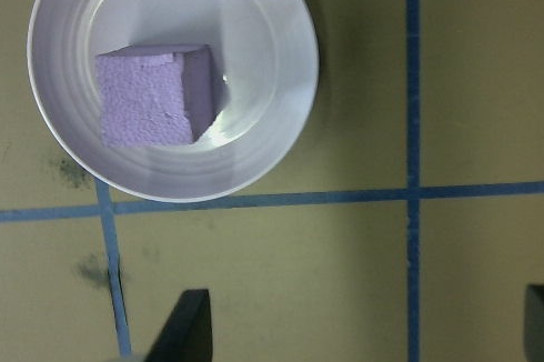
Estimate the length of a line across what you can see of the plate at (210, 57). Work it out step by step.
Physical size ≈ 19.8 cm
Edges: (28, 57), (318, 57)
Apparent size = 318 − 28 = 290 px
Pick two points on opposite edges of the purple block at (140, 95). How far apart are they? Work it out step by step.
Physical size ≈ 7.5 cm
Edges: (101, 97), (212, 93)
Apparent size = √((212 − 101)² + (97 − 93)²) = 111 px
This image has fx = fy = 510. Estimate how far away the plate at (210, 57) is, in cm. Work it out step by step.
Depth = focal length × physical size ÷ apparent size = 510 × 19.8 ÷ 290 = 34.8 cm
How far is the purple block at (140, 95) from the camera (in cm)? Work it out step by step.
Depth = focal length × physical size ÷ apparent size = 510 × 7.5 ÷ 111 = 34.5 cm
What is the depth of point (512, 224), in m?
0.404
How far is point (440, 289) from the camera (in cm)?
41.6
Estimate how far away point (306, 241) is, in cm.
40.7
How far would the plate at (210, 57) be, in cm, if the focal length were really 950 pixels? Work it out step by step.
Depth = focal length × physical size ÷ apparent size = 950 × 19.8 ÷ 290 = 64.9 cm
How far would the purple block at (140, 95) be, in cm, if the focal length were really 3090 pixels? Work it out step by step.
Depth = focal length × physical size ÷ apparent size = 3090 × 7.5 ÷ 111 = 208.8 cm
